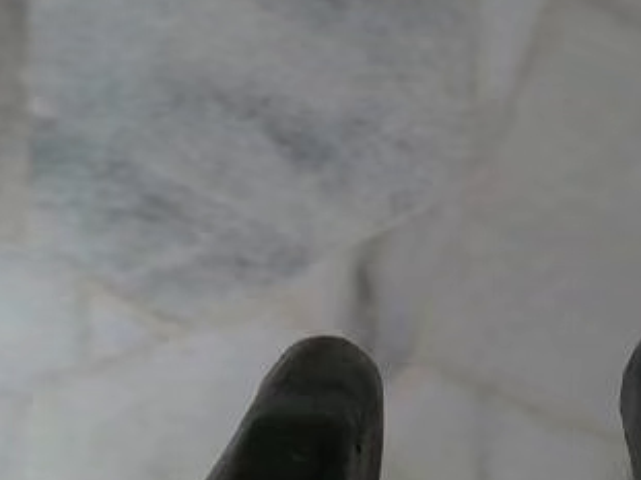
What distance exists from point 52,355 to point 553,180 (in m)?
0.376

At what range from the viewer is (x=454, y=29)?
24.92 inches

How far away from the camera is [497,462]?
23.32 inches

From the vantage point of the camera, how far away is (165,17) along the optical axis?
625 millimetres

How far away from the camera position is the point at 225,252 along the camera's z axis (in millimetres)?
605

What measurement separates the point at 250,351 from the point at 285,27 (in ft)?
0.762

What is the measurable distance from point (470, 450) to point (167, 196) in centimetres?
28.0

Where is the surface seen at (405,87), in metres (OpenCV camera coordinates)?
(0.063, -0.110, 0.626)

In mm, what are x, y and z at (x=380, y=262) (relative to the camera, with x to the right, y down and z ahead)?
(44, 17, 609)

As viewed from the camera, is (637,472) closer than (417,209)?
Yes

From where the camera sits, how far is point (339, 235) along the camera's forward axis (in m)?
0.610

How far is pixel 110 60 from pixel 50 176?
0.089 m

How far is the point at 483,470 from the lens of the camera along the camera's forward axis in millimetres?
591

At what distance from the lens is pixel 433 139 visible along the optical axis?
2.042 ft

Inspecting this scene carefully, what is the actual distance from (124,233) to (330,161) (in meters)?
0.151

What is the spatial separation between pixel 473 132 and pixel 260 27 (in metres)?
0.169

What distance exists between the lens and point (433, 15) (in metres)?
0.634

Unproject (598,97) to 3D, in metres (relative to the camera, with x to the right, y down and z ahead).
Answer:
(0.213, -0.109, 0.632)

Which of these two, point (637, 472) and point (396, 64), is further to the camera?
point (396, 64)

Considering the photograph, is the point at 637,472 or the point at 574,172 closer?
the point at 637,472

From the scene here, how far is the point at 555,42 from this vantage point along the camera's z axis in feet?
2.086
